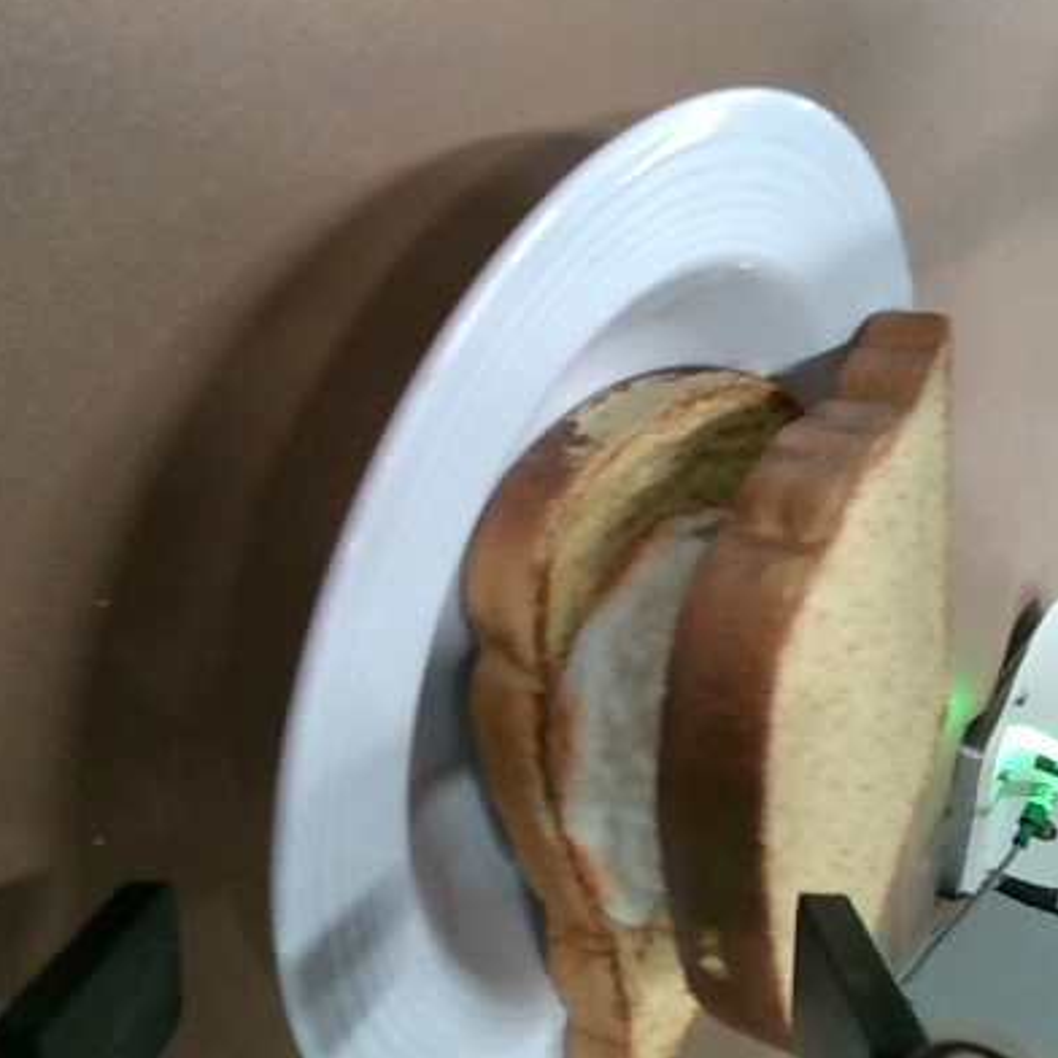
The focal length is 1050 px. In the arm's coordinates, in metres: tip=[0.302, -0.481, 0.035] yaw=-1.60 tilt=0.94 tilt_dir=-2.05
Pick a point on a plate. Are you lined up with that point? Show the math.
Plate: pixel (495, 435)
Where the gripper would land if lowered straight down: (415, 903)
Gap right in the image ≈ 0.021 m
Gap up in the image ≈ 0.077 m
Image right, in the arm's axes = (cos(yaw), sin(yaw)) = (cos(-1.60), sin(-1.60)) = (-0.029, -1.000)
Image up, in the arm's axes = (-sin(yaw), cos(yaw)) = (1.000, -0.029)
Move = gap right × image right + gap up × image up = 0.021 × (-0.029, -1.000) + 0.077 × (1.000, -0.029) = (0.076, -0.023) m
Target = tip + move = (0.302, -0.481) + (0.076, -0.023) = (0.378, -0.504) m
Length of the move = √(0.076² + (-0.023)²) = 0.079 m
Lined up (within 0.02 m)? 0.079 ≥ 0.02, so no
